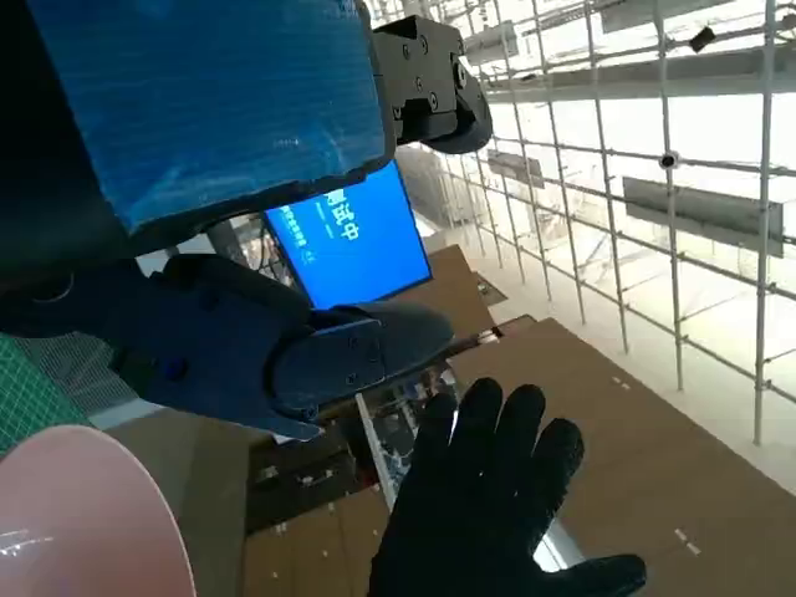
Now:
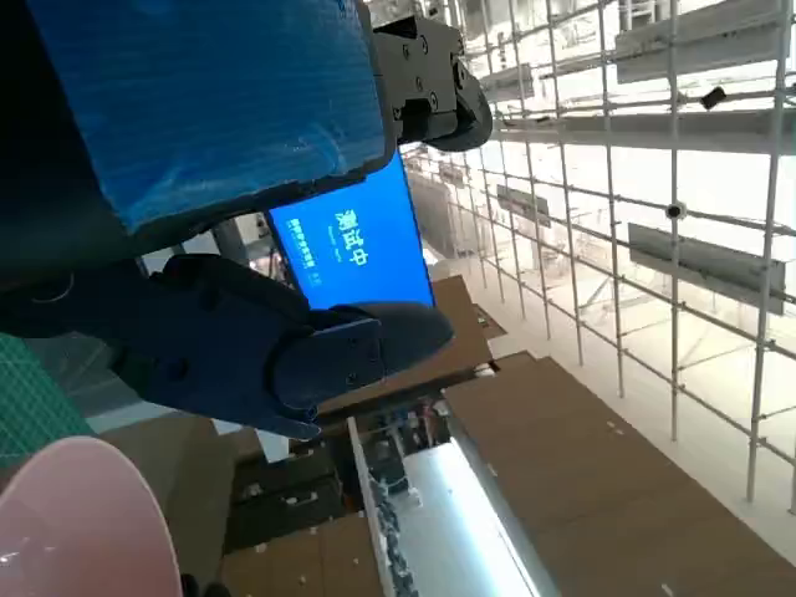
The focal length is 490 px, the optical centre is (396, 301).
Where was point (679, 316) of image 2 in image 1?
[679, 267]
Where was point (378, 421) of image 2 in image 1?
[387, 395]
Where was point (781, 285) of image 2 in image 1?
[780, 227]
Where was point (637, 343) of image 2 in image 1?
[638, 298]
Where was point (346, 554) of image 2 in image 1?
[365, 526]
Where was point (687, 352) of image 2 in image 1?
[688, 302]
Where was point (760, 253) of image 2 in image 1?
[757, 196]
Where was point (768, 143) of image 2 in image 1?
[760, 82]
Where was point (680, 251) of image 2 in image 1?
[676, 201]
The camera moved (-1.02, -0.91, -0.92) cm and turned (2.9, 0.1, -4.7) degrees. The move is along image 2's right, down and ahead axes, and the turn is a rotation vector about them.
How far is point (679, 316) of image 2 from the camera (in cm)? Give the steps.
Same point in image 1: (679, 267)
Lens distortion: small
With the camera's turn undone = (679, 267) rotated by (-2.9, -0.1, 4.7) degrees = (678, 315)
Shift in x = 678 - 679 = -1 px, too small to triangulate
Depth by eye ≈ 312.1 cm
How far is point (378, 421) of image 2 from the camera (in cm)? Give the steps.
Same point in image 1: (387, 395)
Lens distortion: small
With the camera's turn undone = (387, 395) rotated by (-2.9, -0.1, 4.7) degrees = (377, 420)
Shift in x = 377 - 378 = -1 px, too small to triangulate
Depth by eye ≈ 358.6 cm
